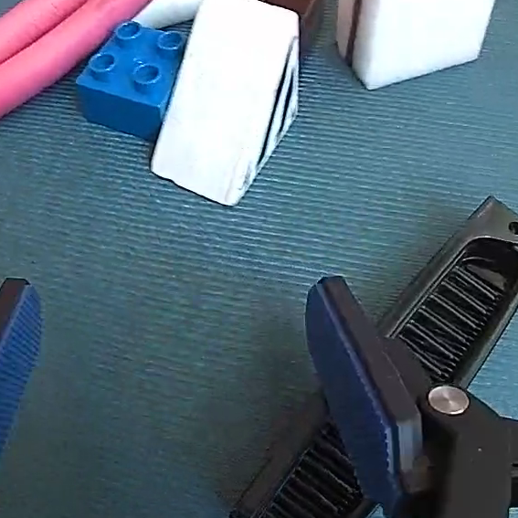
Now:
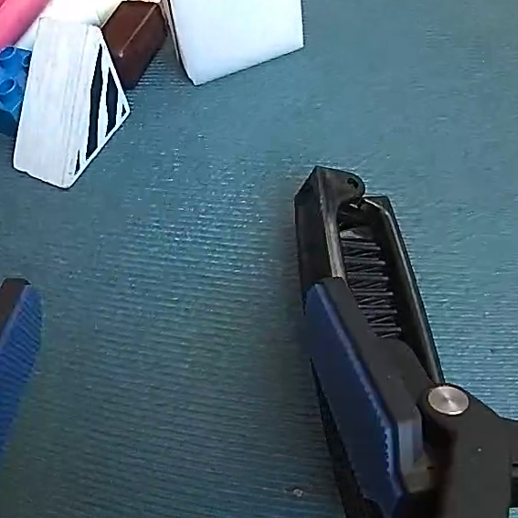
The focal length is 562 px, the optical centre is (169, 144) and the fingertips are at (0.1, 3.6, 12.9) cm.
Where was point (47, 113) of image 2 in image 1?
[210, 110]
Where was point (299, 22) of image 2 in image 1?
[483, 31]
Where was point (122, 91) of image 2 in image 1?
[295, 91]
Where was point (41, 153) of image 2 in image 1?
[198, 158]
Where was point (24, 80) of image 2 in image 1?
[175, 67]
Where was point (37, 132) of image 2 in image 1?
[192, 133]
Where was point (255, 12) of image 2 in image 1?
[445, 14]
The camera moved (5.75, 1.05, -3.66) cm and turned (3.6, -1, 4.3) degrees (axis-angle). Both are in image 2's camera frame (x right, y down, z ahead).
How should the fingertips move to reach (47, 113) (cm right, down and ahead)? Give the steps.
In image 1: (210, 110)
Lens distortion: small
Without the rotation = (210, 110) rotated by (-3.6, 1, -4.3) degrees = (218, 142)
Disparity in x = 218 - 47 = 171 px
Pixels from centre = 218 - 169 = 49 px
Depth = (focal length * move right - pixels from centre * move ahead) / disparity = (562 * 5.75 - 49 * (-3.66)) / 171 = (3231.5 - (-179.34)) / 171 = 3410.84 / 171 = 19.9 cm
Right of the camera = (x - centre x) * depth / focal length = (47 - 169) * 19.9 / 562 = -4.3 cm
Down from the camera = (y - centre y) * depth / focal length = (113 - 144) * 19.9 / 562 = -1.1 cm
From the fingertips = (right, down, depth) - fingertips = (-4.3, -1.1, 19.9) - (0.1, 3.6, 12.9) = (-4.4, -4.7, 7.0) cm
Is that point where the fingertips would close? no
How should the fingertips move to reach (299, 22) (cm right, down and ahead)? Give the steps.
In image 1: (483, 31)
Lens distortion: too large to triangulate
Depth: about 20.7 cm
Right of the camera: about 5.0 cm
Down from the camera: about -4.7 cm
From the fingertips = (right, down, depth) - fingertips = (5.0, -4.7, 20.7) - (0.1, 3.6, 12.9) = (4.9, -8.3, 7.8) cm
Is that point where the fingertips would close? no
